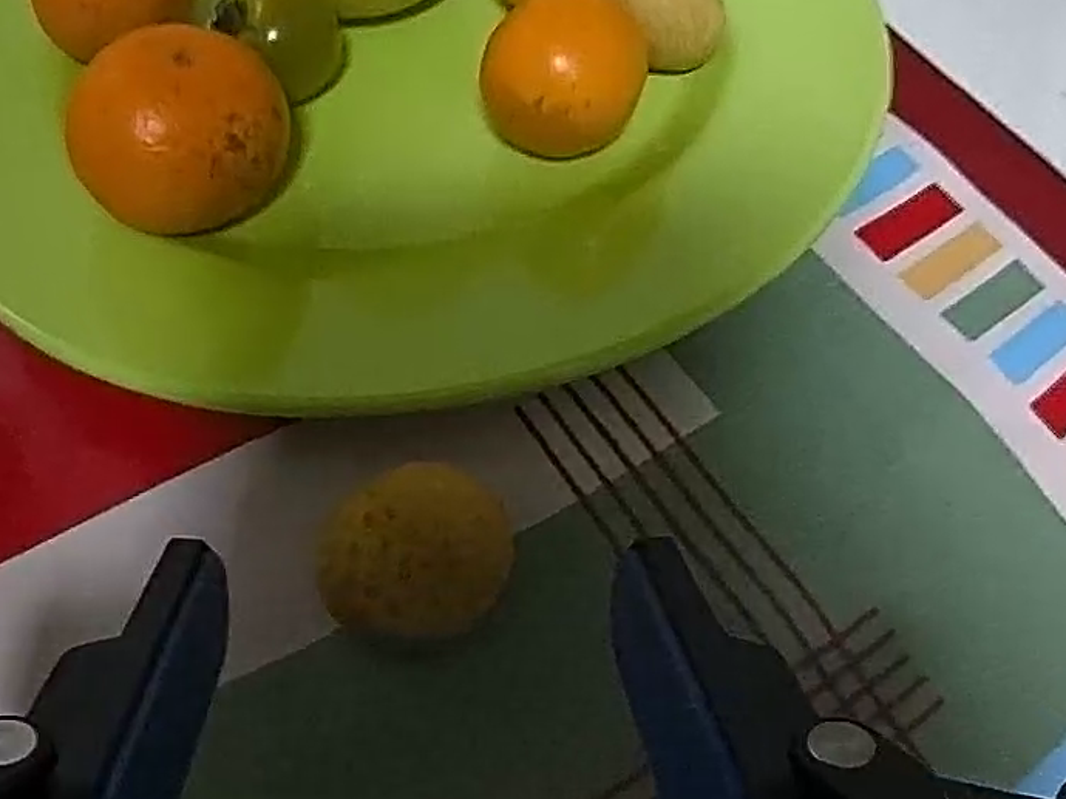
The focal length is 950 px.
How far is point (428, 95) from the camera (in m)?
0.202
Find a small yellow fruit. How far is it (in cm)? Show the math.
Location: (414, 550)
Edge pixels: (315, 555), (515, 555)
Span in pixels = 515 - 315 = 200 px
True span ≈ 2.7 cm
Depth = focal length · true span / span in pixels = 950 · 2.7 / 200 = 12.8 cm
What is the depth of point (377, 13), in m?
0.209
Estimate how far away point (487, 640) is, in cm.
13.3
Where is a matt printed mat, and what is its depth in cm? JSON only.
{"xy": [947, 524], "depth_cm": 13.4}
